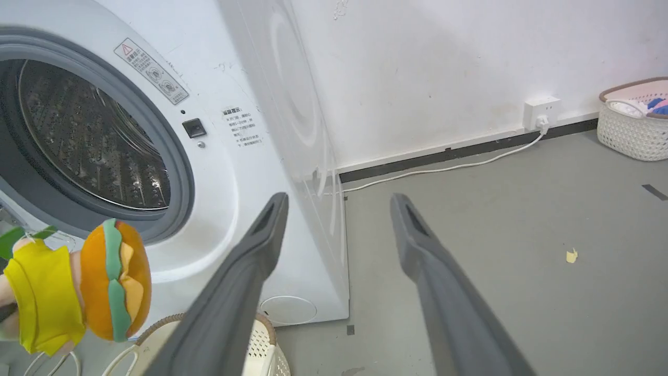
Q: Estimate the camera's range to the spot at <307, 301>. Report lengths in metres. Digits only.
A: 0.496
Q: Work out how much farther the spot at <364, 186> lies from the camera than the spot at <260, 40> does. Report lengths in metres. Digits only.
A: 0.617
Q: What's the distance to the spot at <227, 245> from the camera position, in metres? Digits only.
A: 0.407
Q: 0.51 m — is the spot at <199, 90> closer than that to the camera?
A: yes
Q: How much distance separates the camera from the spot at <354, 137>, in metres? Digits only.
A: 0.881
